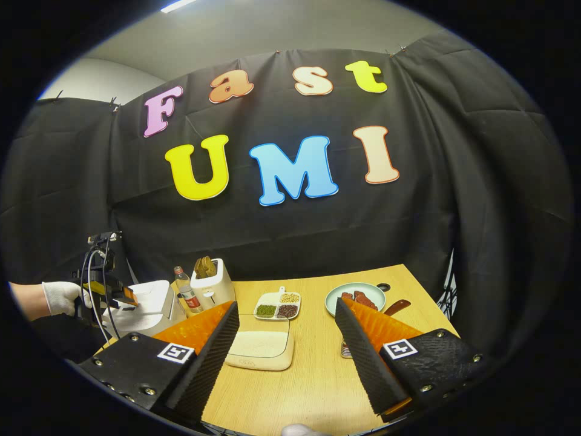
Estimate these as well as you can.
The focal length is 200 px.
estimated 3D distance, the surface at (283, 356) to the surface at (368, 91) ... 1.235 m
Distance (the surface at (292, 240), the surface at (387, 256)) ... 0.476 m
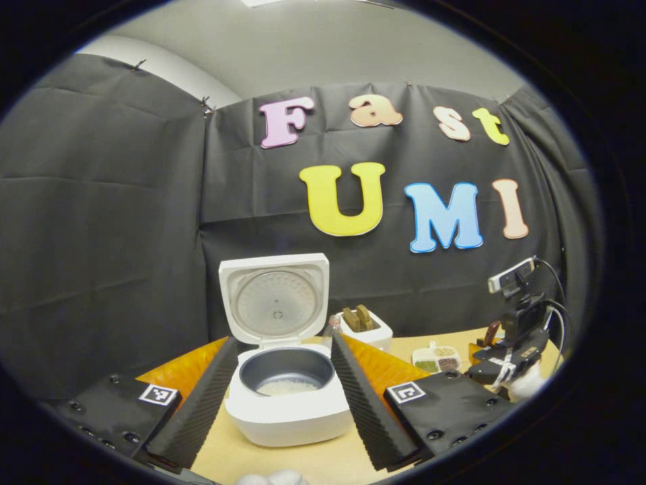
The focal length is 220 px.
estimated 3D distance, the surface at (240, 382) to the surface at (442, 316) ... 0.872 m
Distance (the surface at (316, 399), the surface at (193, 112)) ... 1.569 m
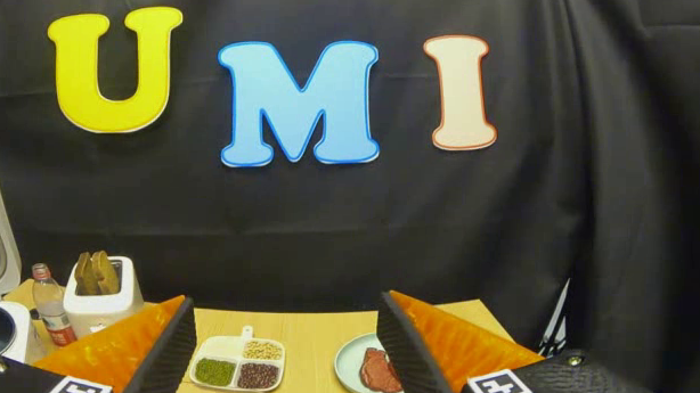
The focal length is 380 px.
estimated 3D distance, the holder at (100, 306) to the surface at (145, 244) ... 0.325 m
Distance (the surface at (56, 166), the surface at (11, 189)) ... 0.172 m
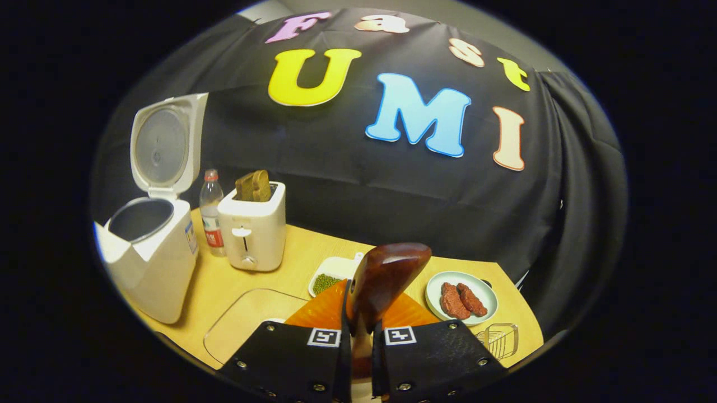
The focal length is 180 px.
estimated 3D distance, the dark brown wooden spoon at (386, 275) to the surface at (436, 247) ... 0.644 m
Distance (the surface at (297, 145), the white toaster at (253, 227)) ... 0.378 m
